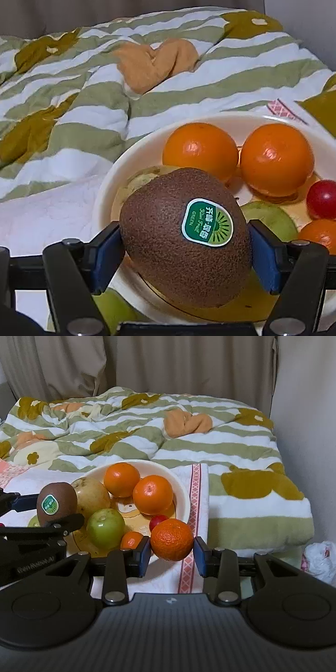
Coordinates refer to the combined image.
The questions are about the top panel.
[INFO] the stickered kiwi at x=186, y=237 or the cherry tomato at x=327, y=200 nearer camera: stickered kiwi
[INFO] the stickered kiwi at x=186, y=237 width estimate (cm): 4.8
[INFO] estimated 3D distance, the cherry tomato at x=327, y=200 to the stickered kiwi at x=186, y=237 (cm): 14.3
